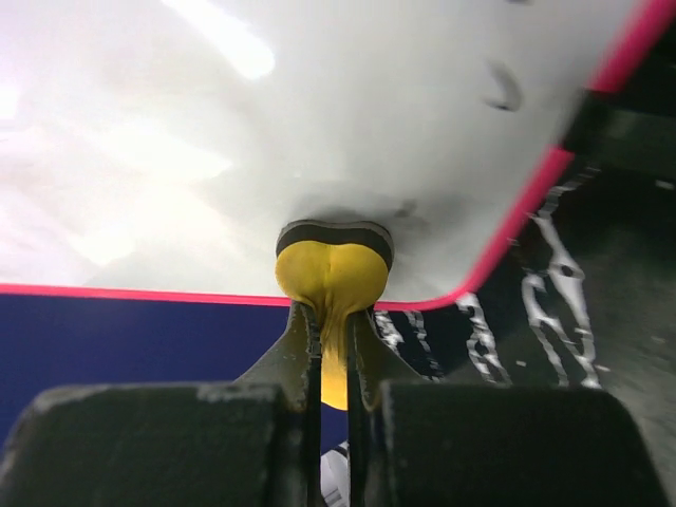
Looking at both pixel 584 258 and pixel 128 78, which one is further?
pixel 584 258

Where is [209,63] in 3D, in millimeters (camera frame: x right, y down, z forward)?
(-31, -46, 97)

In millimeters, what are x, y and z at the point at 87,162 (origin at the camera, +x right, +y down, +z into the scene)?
(-73, -27, 117)

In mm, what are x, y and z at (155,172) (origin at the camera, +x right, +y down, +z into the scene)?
(-55, -25, 120)

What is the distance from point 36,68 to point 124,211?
4.6cm

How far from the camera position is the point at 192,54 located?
95mm

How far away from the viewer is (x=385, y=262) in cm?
12.6

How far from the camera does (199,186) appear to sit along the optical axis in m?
0.124

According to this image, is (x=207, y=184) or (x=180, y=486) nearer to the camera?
(x=180, y=486)

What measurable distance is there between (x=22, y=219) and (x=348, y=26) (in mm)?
119

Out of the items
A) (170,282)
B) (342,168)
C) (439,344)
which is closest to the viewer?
(342,168)

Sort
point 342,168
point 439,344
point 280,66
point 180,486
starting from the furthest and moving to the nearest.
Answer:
1. point 439,344
2. point 342,168
3. point 280,66
4. point 180,486

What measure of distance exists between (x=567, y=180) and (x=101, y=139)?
140 mm

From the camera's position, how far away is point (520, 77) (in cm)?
9.7

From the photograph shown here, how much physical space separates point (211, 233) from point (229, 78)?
0.056 meters

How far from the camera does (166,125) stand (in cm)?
10.9

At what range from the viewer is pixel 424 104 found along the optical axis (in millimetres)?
102

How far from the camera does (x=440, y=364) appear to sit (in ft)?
0.800

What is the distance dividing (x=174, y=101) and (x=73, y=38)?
24mm

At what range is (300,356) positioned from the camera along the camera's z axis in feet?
0.306

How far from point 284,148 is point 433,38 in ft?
0.153

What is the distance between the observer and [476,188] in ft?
0.410

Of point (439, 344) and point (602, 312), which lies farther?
point (439, 344)
